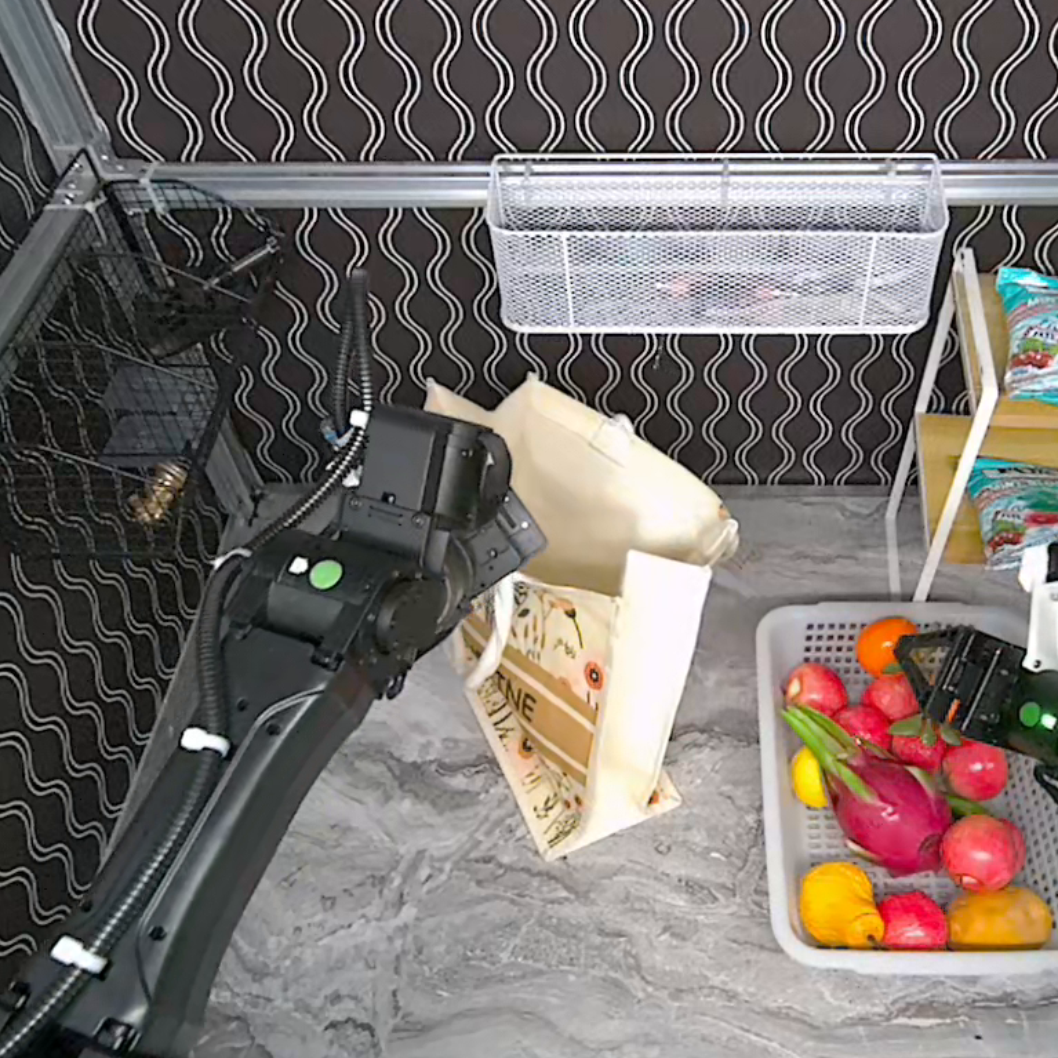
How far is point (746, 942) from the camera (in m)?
0.89
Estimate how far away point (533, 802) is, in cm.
97.0
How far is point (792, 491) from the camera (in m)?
1.26
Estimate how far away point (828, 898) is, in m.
0.85
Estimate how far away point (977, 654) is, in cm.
66.2
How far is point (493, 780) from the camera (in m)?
0.99
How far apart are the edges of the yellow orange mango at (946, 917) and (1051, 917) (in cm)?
8.4
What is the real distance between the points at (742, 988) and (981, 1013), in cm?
19.9
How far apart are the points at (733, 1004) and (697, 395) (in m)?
0.65
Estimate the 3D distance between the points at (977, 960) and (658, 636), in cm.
36.5
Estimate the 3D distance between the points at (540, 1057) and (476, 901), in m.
0.15
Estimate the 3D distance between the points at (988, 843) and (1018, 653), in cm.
24.1
